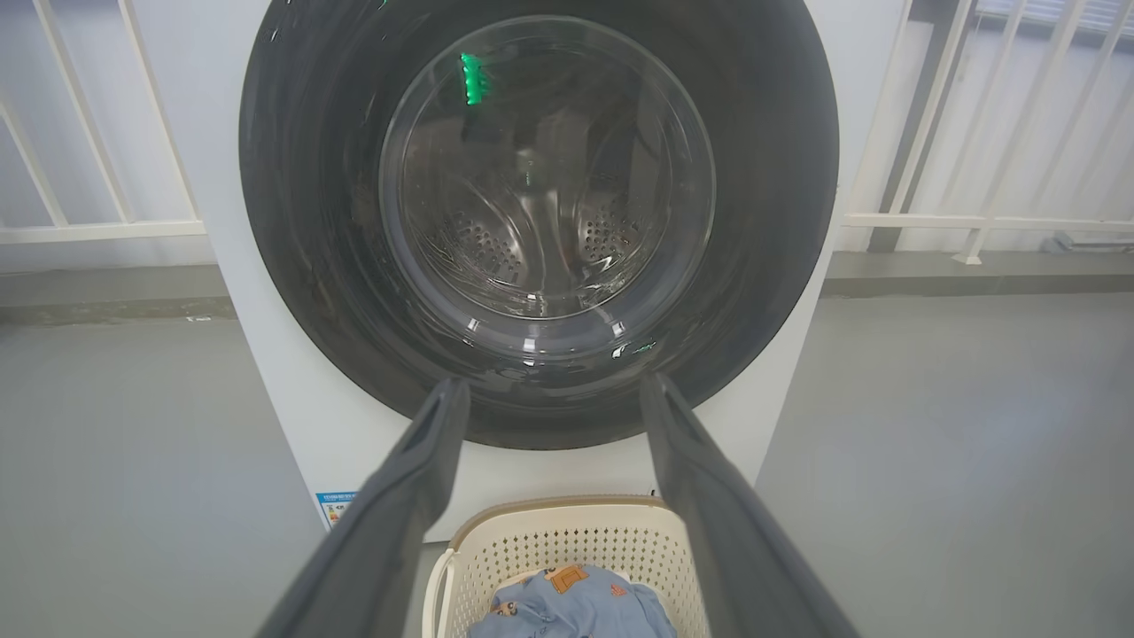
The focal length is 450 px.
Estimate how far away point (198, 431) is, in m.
0.758
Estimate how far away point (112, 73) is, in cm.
84.1
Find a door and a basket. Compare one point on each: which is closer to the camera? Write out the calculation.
Door: at (763, 177), depth ≈ 36.0 cm
Basket: at (568, 540), depth ≈ 52.1 cm
Compare the depths: 36.0 < 52.1
Closer to the camera: door
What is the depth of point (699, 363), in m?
0.437
